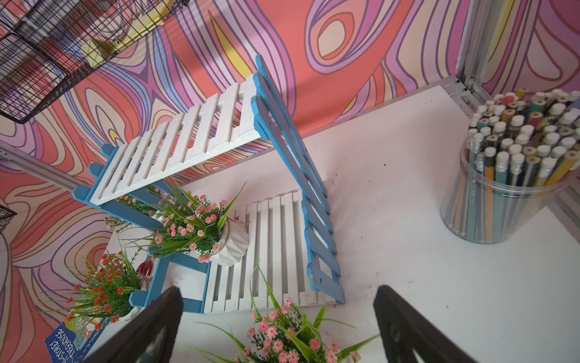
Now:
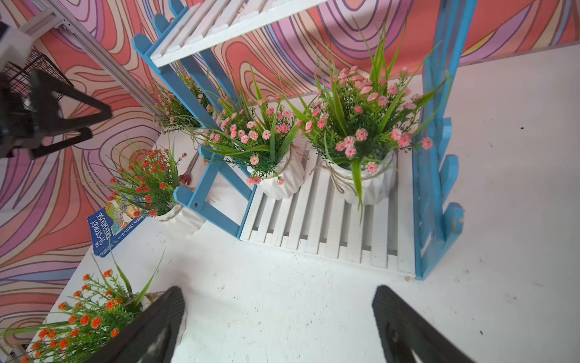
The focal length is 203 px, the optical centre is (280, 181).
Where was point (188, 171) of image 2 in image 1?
[149, 258]
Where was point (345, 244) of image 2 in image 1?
[286, 291]
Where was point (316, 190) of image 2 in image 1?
[259, 247]
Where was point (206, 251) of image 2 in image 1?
hidden
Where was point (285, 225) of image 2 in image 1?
[239, 288]
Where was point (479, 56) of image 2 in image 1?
[354, 111]
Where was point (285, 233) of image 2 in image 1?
[241, 295]
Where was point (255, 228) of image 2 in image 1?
[215, 298]
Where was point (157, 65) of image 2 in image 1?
[96, 204]
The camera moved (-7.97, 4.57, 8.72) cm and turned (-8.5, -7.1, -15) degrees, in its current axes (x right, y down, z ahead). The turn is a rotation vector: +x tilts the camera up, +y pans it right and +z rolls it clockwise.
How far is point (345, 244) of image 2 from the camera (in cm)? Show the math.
Same point in image 1: (286, 291)
Lens distortion: small, but non-square pixels can throw off triangulation
Depth ≈ 30.5 cm
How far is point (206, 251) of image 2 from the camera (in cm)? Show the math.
Same point in image 1: hidden, so can't triangulate
Depth ≈ 41.9 cm
